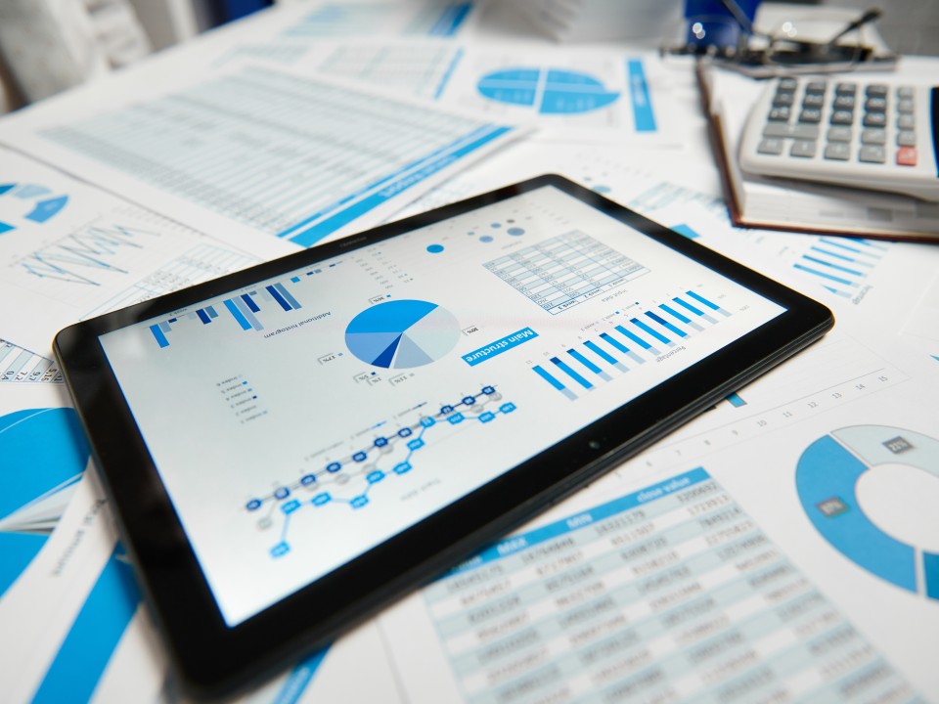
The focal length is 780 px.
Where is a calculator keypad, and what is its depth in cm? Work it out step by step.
Location: (841, 122)
Edge pixels: (767, 118), (916, 126)
Apparent size = √((916 - 767)² + (126 - 118)²) = 149 px
Actual size ≈ 7.6 cm
Distance from the camera = focal length · actual size / apparent size = 780 · 7.6 / 149 = 39.8 cm
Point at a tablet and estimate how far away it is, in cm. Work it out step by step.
Location: (395, 404)
Edge pixels: (119, 515), (759, 275)
Apparent size = √((759 - 119)² + (515 - 275)²) = 684 px
Actual size ≈ 23.8 cm
Distance from the camera = focal length · actual size / apparent size = 780 · 23.8 / 684 = 27.1 cm
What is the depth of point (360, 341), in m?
0.292
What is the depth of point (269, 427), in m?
0.259
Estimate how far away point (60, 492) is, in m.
0.261
